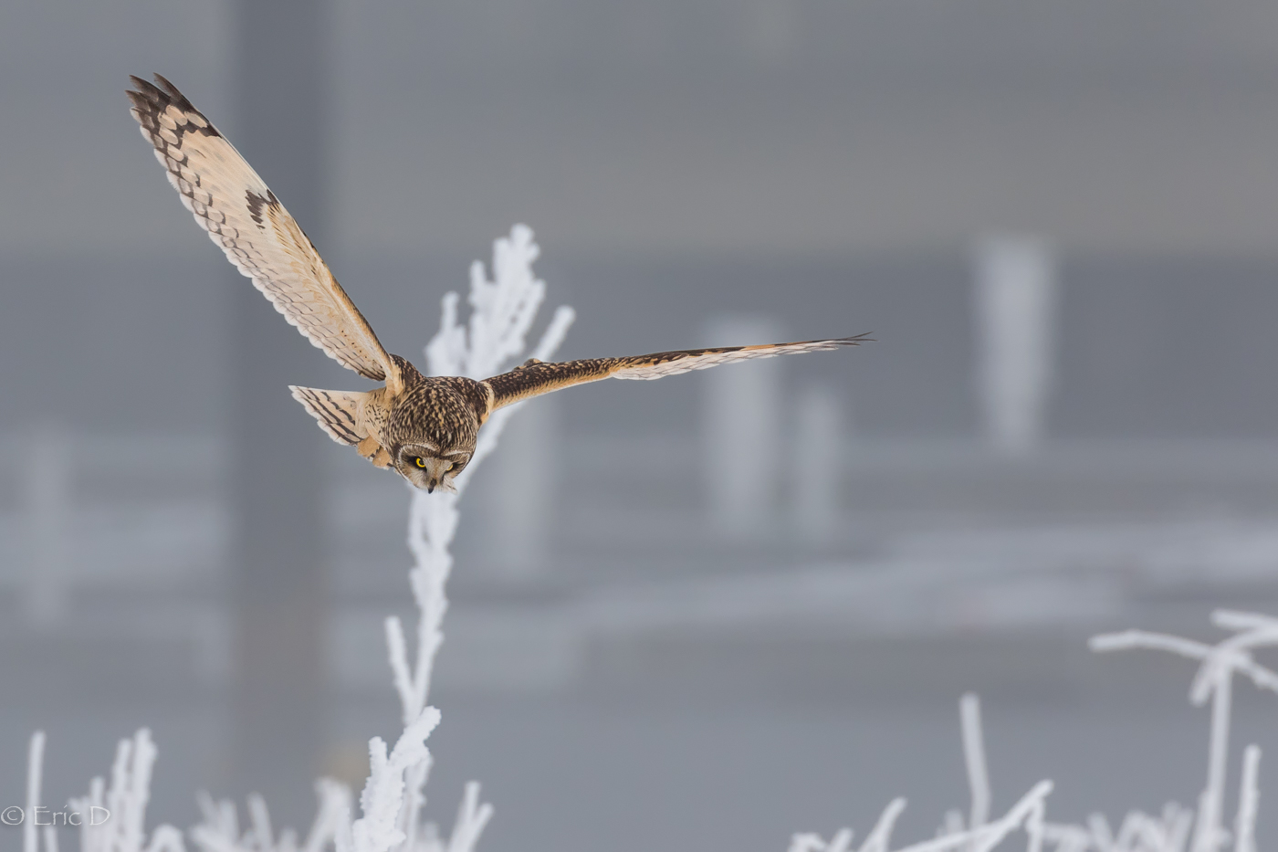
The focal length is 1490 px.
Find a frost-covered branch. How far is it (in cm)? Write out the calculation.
Position in the image: (438, 512)
Edges: (403, 845), (520, 226)
Apparent size = √((520 - 403)² + (845 - 226)²) = 630 px
True size ≈ 75.0 cm
Distance from the camera = focal length × true size / apparent size = 1490 × 75.0 / 630 = 177.4 cm
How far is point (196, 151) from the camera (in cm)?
118.7
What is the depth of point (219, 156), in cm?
118.4
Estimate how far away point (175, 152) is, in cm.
117.7
